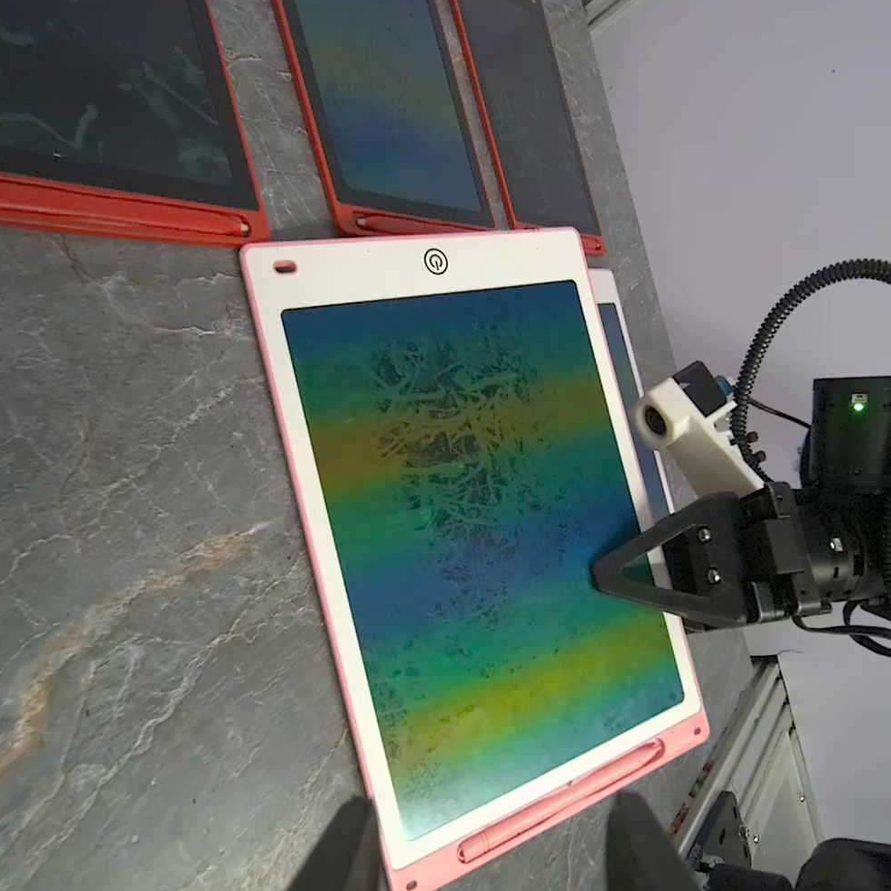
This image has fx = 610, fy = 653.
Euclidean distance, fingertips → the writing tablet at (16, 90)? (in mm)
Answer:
Looks like 270 millimeters.
